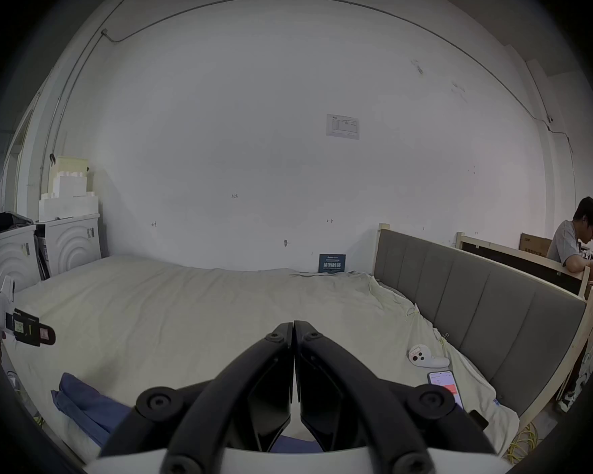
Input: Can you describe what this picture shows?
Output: A black gripper points over a bed with a pale sheet and a grey headboard, in a white-walled room with a person off to the right.
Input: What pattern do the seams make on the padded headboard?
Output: Straight, evenly spaced panel lines
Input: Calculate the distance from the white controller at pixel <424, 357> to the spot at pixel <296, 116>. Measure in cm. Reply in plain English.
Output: I'd say 136 centimeters.
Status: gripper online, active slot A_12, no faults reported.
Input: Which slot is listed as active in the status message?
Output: A_12
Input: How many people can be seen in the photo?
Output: There is one person in view.
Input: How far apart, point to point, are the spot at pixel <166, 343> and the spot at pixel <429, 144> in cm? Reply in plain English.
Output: Just about 187 centimeters.
